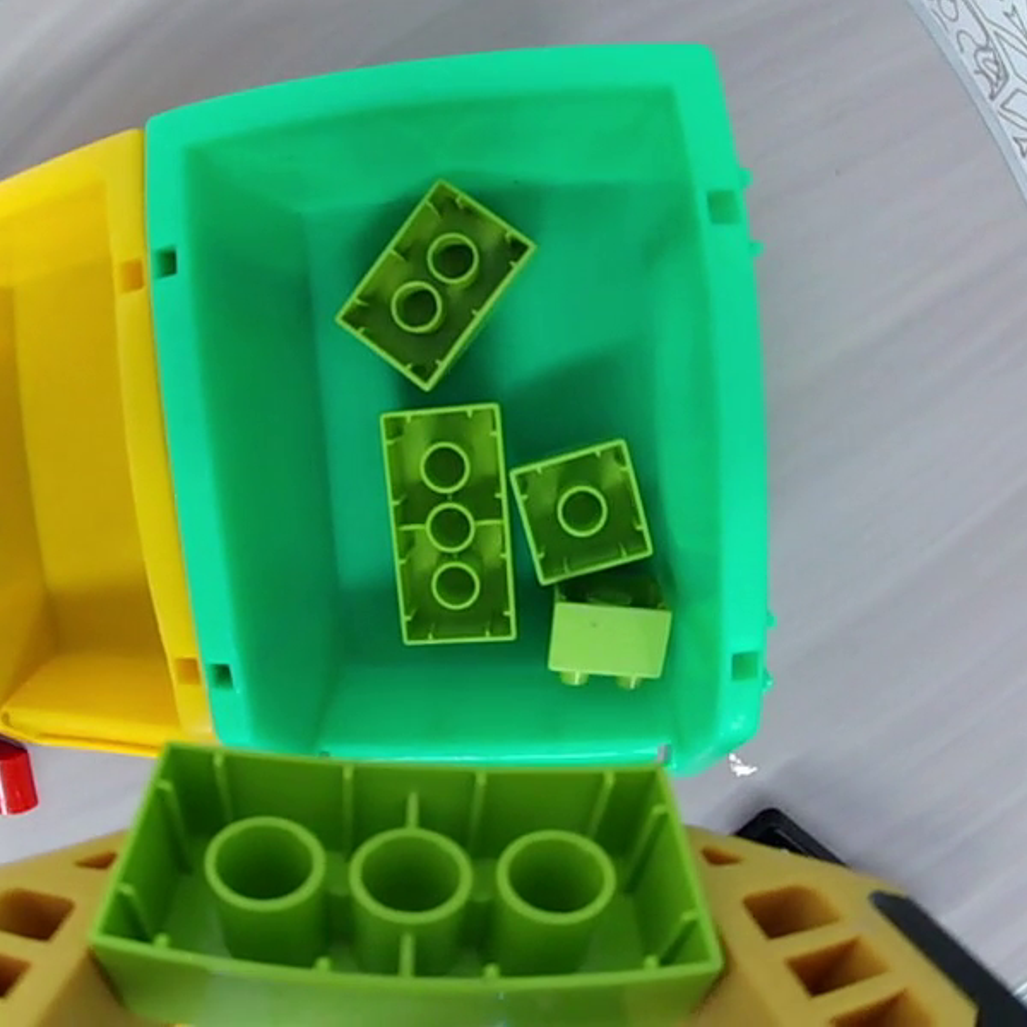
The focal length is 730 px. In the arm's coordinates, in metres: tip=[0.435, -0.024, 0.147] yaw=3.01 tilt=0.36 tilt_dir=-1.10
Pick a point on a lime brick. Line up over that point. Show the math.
Lime brick: at (408, 877)
Going straight down, the gripper lands at: (511, 627)
Offset right in the image ≈ 0.001 m
Offset up in the image ≈ 0.015 m (measured parallel to the ground, though from here the point appears below the landing spot)
Image right, in the arm's axes = (cos(yaw), sin(yaw)) = (cos(3.01), sin(3.01)) = (-0.991, 0.131)
Image up, in the arm's axes = (-sin(yaw), cos(yaw)) = (-0.131, -0.991)
Move = offset right × image right + offset up × image up = 0.001 × (-0.991, 0.131) + 0.015 × (-0.131, -0.991) = (-0.003, -0.015) m
Goal = tip + move = (0.435, -0.024) + (-0.003, -0.015) = (0.432, -0.039) m
Distance to move = √((-0.003)² + (-0.015)²) = 0.015 m
Lined up before moving (within 0.02 m)? 0.015 < 0.02, so yes
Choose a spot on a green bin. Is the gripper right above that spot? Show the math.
Green bin: at (254, 552)
Going straight down, the gripper lands at: (511, 627)
Offset right in the image ≈ -0.054 m
Offset up in the image ≈ 0.028 m
Image right, in the arm's axes = (cos(yaw), sin(yaw)) = (cos(3.01), sin(3.01)) = (-0.991, 0.131)
Image up, in the arm's axes = (-sin(yaw), cos(yaw)) = (-0.131, -0.991)
Move = offset right × image right + offset up × image up = -0.054 × (-0.991, 0.131) + 0.028 × (-0.131, -0.991) = (0.050, -0.035) m
Goal = tip + move = (0.435, -0.024) + (0.050, -0.035) = (0.485, -0.059) m
Distance to move = √(0.050² + (-0.035)²) = 0.061 m
Lined up (within 0.02 m)? 0.061 ≥ 0.02, so no
